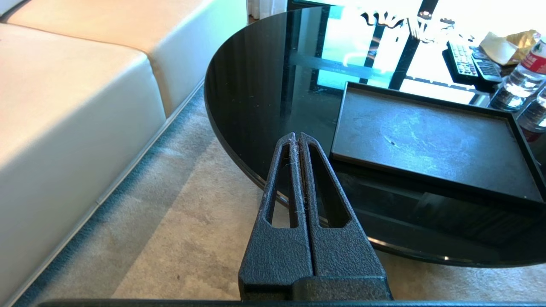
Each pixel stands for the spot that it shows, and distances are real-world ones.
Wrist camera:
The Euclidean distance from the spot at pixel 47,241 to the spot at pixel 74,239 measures 23 cm.
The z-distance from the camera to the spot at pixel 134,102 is 81 cm.
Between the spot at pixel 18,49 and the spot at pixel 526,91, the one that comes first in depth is the spot at pixel 526,91.
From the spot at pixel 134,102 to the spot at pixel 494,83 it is 97 cm.
